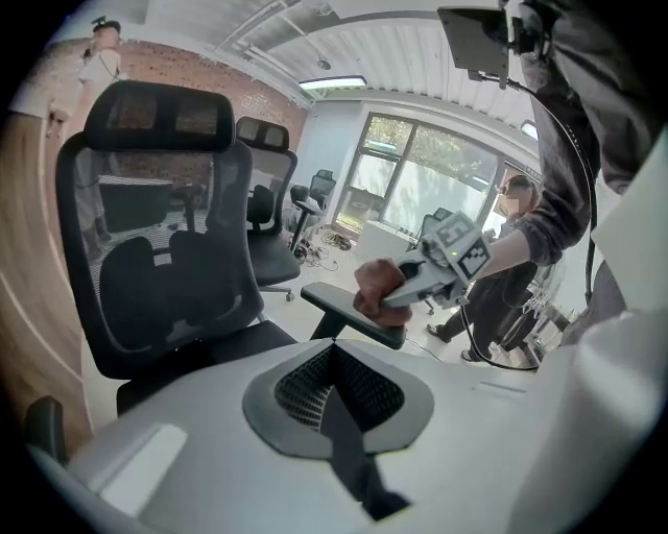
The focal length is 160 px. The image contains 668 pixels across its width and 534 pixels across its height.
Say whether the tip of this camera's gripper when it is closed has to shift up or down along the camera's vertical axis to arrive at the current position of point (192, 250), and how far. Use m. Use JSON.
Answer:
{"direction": "up", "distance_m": 0.085}

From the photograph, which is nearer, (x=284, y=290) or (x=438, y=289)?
(x=438, y=289)

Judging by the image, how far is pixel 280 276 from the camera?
0.718 m

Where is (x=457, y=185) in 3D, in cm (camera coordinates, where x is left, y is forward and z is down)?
(-215.3, 216.6, -138.7)

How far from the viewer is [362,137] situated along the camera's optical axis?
2652mm

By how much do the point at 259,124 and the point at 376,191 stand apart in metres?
2.554

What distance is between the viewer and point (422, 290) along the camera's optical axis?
0.221 meters

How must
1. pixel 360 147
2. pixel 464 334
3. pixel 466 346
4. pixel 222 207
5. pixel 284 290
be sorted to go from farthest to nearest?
pixel 360 147, pixel 464 334, pixel 466 346, pixel 284 290, pixel 222 207

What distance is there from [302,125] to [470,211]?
3947 millimetres

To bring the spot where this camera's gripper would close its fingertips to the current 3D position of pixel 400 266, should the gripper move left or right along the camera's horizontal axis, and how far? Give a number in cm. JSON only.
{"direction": "right", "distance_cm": 11.6}

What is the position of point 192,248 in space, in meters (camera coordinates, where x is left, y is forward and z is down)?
(0.332, 0.295, -0.036)

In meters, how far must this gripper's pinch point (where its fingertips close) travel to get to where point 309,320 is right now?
1.085

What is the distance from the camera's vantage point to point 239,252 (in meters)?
0.388

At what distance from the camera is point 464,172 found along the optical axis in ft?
6.737

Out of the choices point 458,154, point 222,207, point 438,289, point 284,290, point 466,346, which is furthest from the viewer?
point 458,154

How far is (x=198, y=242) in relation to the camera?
0.306 meters

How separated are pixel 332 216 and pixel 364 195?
31.29 inches

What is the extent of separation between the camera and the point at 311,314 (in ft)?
3.839

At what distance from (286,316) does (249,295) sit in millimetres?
716

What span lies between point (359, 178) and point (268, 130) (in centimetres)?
254.4

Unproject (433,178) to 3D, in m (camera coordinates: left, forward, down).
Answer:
(-1.771, 2.338, -1.528)

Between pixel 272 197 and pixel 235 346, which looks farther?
pixel 272 197

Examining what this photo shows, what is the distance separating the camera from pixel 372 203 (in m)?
2.949

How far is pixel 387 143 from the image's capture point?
99.62 inches

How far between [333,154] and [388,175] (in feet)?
3.878

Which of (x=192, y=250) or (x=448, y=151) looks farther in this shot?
(x=448, y=151)

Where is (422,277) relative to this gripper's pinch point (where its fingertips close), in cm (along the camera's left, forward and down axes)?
(-13.2, 12.2, -3.1)
